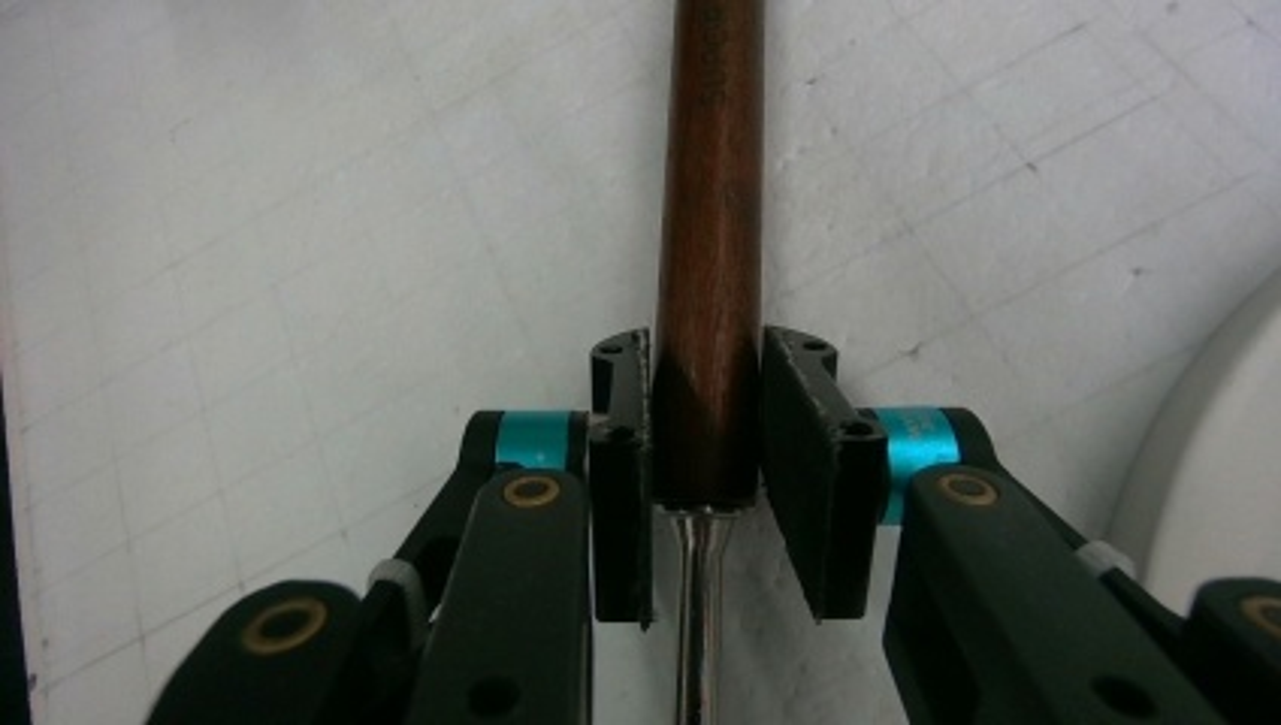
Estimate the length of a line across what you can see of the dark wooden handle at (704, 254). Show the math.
Actual size ~ 1.4 cm
Edge pixels: (663, 253), (760, 256)
Size in pixels = sqrt((760 - 663)**2 + (256 - 253)**2) = 97 px
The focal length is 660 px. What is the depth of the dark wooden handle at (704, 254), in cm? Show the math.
Distance from the camera = focal length * actual size / size in pixels = 660 * 1.4 / 97 = 9.5 cm
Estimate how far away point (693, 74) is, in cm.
10.3
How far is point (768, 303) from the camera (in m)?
0.119
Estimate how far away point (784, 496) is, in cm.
8.4
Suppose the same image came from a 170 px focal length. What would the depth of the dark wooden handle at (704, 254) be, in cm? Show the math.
Distance from the camera = focal length * actual size / size in pixels = 170 * 1.4 / 97 = 2.5 cm
